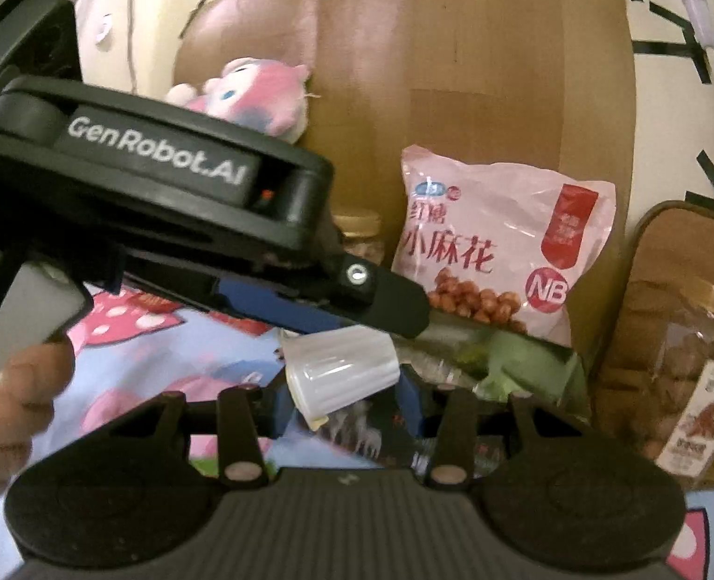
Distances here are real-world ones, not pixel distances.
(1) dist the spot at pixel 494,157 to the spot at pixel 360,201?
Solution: 17.0 centimeters.
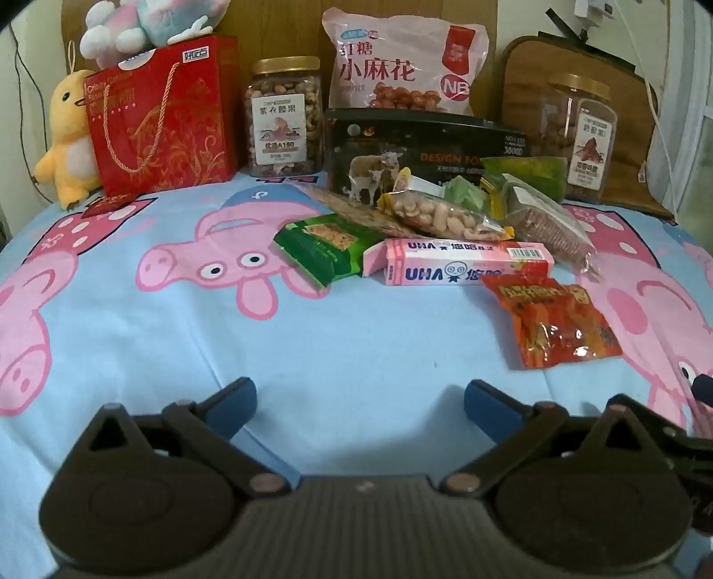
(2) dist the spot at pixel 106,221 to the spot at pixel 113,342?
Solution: 23.3 centimeters.
